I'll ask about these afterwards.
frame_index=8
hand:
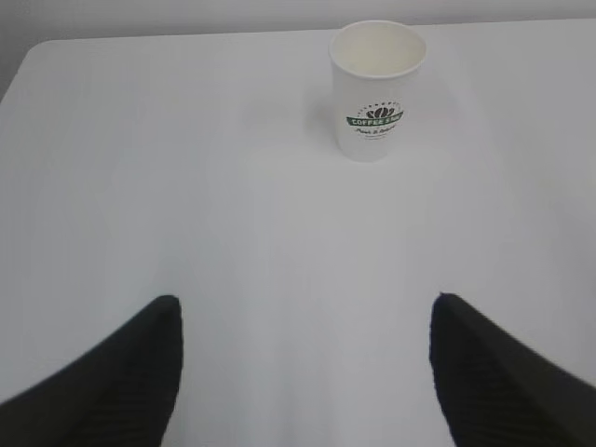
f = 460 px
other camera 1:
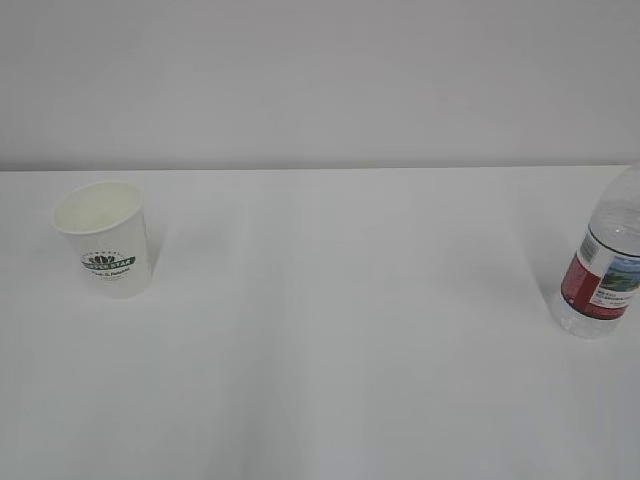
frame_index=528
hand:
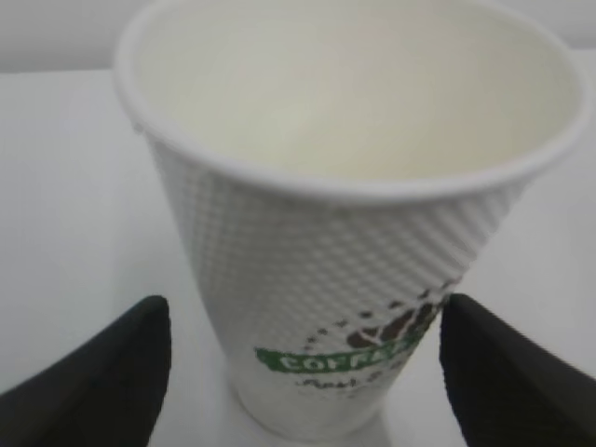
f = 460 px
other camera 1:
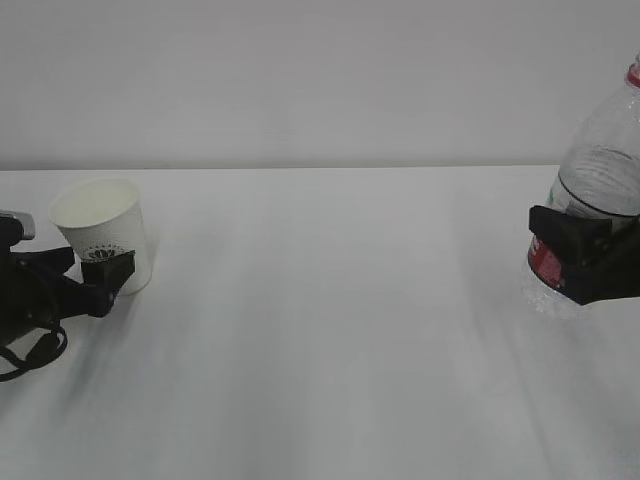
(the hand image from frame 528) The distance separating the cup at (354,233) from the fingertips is 6.4 centimetres.
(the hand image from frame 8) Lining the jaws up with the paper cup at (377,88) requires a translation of 5.7 centimetres to the right and 3.7 centimetres up.
